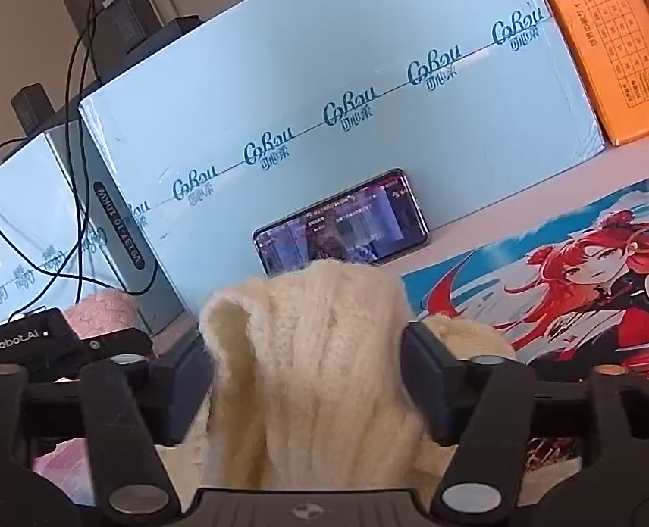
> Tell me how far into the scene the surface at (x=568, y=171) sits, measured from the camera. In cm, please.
50.1 centimetres.
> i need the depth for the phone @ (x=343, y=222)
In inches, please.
20.9 inches.
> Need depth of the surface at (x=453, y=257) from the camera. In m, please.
0.448 metres.
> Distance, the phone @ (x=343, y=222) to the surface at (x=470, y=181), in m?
0.127 metres.
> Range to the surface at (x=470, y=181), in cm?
51.9 centimetres.
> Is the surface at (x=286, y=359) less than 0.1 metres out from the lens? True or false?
False.
